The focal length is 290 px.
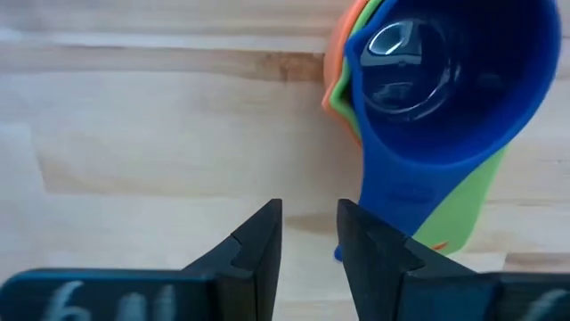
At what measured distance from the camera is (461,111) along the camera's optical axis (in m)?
0.133

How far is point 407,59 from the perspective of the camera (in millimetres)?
149

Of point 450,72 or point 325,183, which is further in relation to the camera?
point 325,183

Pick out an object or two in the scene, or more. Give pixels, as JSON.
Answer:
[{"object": "green cup", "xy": [463, 201]}]

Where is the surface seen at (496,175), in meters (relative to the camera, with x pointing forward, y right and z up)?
(0.192, 0.141, -0.008)

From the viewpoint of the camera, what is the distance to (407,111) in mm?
153

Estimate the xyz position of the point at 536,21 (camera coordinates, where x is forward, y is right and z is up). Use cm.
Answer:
(10.1, 8.9, 5.0)

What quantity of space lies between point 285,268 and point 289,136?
0.101 metres

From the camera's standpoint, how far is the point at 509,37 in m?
0.113

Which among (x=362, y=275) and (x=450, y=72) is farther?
(x=450, y=72)

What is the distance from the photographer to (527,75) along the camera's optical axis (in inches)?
4.27

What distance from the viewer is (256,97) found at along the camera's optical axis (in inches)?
6.53

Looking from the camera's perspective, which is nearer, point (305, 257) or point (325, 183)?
point (325, 183)

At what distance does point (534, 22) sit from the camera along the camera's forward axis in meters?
0.102

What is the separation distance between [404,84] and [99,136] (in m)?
0.177

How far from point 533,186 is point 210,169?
21.8cm

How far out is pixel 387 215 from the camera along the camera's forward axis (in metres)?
0.114

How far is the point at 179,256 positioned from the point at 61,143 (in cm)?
10.3
